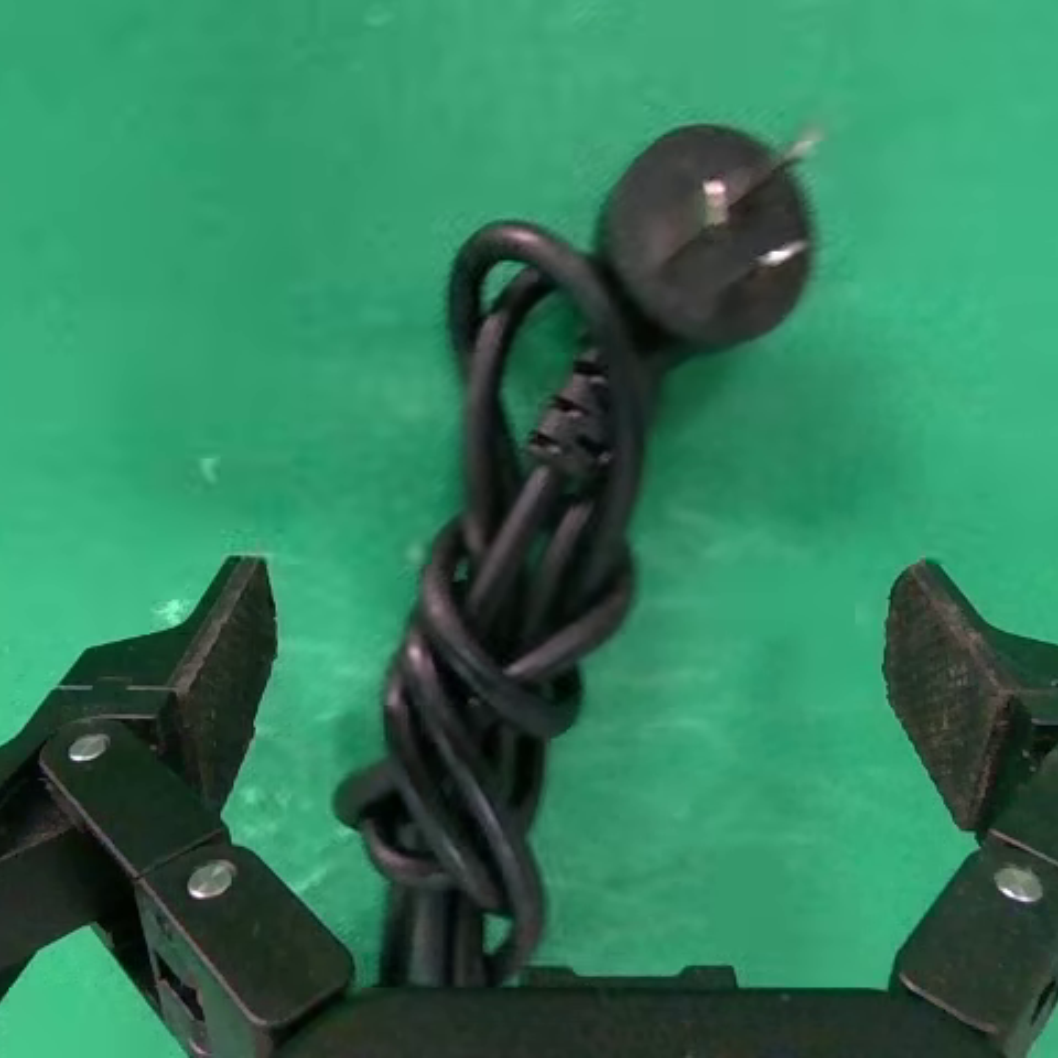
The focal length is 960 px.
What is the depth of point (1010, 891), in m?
0.08
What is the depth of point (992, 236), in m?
0.18
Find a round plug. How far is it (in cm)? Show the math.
Position in the image: (704, 225)
Endpoints: (703, 347), (707, 126)
Span in the image = sqrt((707 - 703)^2 + (347 - 126)^2) = 221 px
Real span: about 3.5 cm
Depth = focal length * real span / span in the image = 960 * 3.5 / 221 = 15.2 cm
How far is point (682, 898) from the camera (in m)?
0.21
